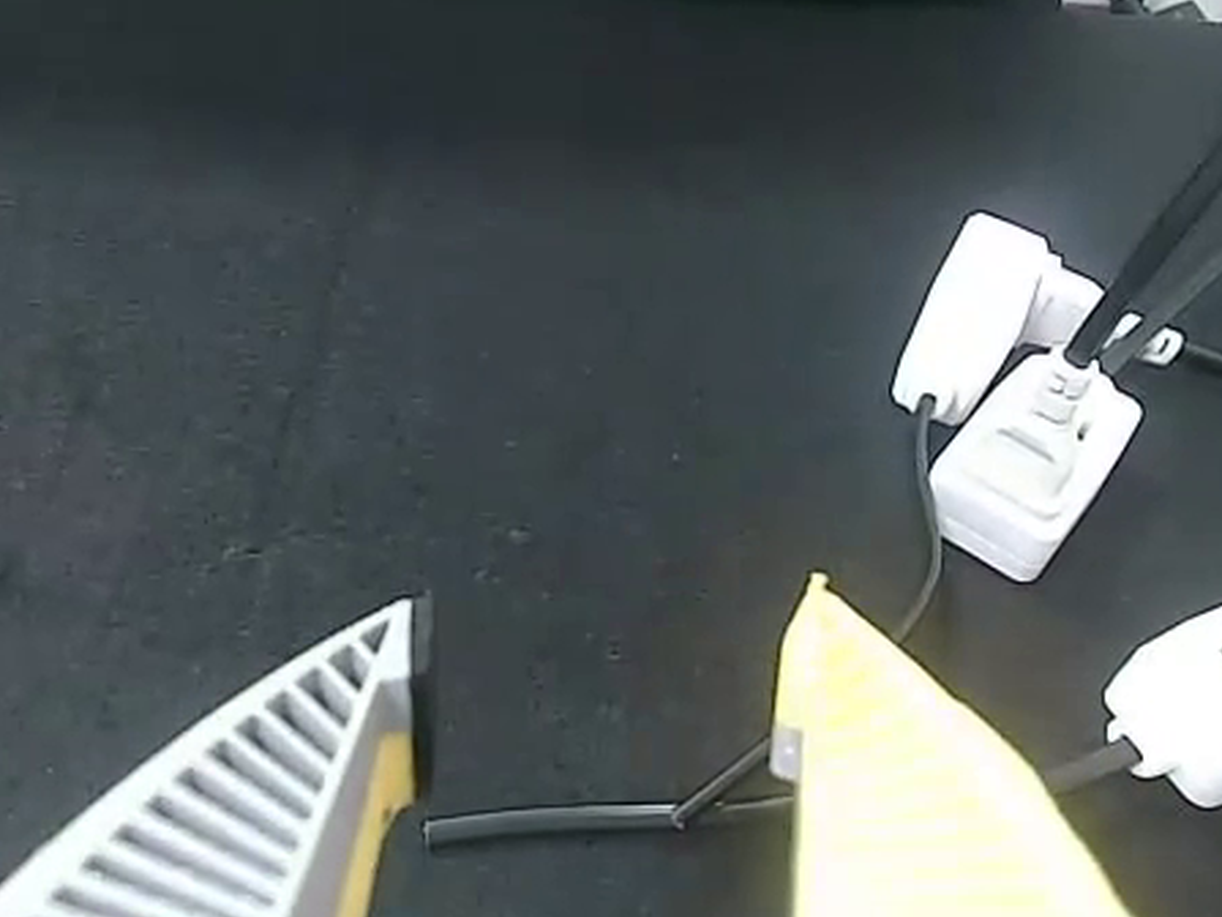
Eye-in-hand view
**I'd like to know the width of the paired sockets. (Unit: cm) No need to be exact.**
3

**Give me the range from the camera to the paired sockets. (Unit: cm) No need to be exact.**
25

